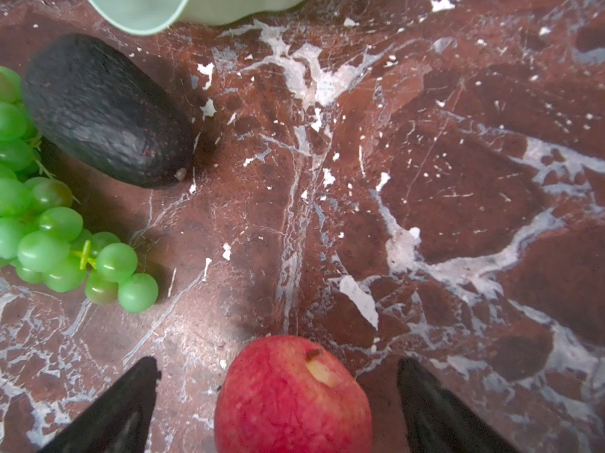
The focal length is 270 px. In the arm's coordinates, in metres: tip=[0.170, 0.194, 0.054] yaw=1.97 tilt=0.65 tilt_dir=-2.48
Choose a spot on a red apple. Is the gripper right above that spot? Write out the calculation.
Red apple: at (292, 402)
Where the gripper would land: (271, 368)
Offset right in the picture: about 0.008 m
Offset up in the picture: about -0.008 m
Picture right, in the arm's axes = (cos(yaw), sin(yaw)) = (cos(1.97), sin(1.97)) = (-0.389, 0.921)
Picture up, in the arm's axes = (-sin(yaw), cos(yaw)) = (-0.921, -0.389)
Move = offset right * picture right + offset up * picture up = 0.008 * (-0.389, 0.921) + (-0.008) * (-0.921, -0.389) = (0.004, 0.010) m
New position = tip + move = (0.170, 0.194) + (0.004, 0.010) = (0.174, 0.204) m
Distance to move = sqrt(0.004^2 + 0.010^2) = 0.011 m
Lined up (within 0.02 m)? 0.011 < 0.02, so yes
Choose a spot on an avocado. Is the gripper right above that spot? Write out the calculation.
Avocado: at (96, 105)
Where the gripper would land: (271, 368)
Offset right in the picture: about -0.073 m
Offset up in the picture: about 0.097 m
Picture right, in the arm's axes = (cos(yaw), sin(yaw)) = (cos(1.97), sin(1.97)) = (-0.389, 0.921)
Picture up, in the arm's axes = (-sin(yaw), cos(yaw)) = (-0.921, -0.389)
Move = offset right * picture right + offset up * picture up = -0.073 * (-0.389, 0.921) + 0.097 * (-0.921, -0.389) = (-0.061, -0.105) m
New position = tip + move = (0.170, 0.194) + (-0.061, -0.105) = (0.109, 0.089) m
Distance to move = sqrt((-0.061)^2 + (-0.105)^2) = 0.121 m
Lined up (within 0.02 m)? 0.121 >= 0.02, so no
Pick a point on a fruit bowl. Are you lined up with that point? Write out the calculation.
Fruit bowl: at (216, 8)
Where the gripper would land: (271, 368)
Offset right in the picture: about -0.022 m
Offset up in the picture: about 0.135 m
Picture right, in the arm's axes = (cos(yaw), sin(yaw)) = (cos(1.97), sin(1.97)) = (-0.389, 0.921)
Picture up, in the arm's axes = (-sin(yaw), cos(yaw)) = (-0.921, -0.389)
Move = offset right * picture right + offset up * picture up = -0.022 * (-0.389, 0.921) + 0.135 * (-0.921, -0.389) = (-0.116, -0.073) m
New position = tip + move = (0.170, 0.194) + (-0.116, -0.073) = (0.054, 0.121) m
Distance to move = sqrt((-0.116)^2 + (-0.073)^2) = 0.137 m
Lined up (within 0.02 m)? 0.137 >= 0.02, so no
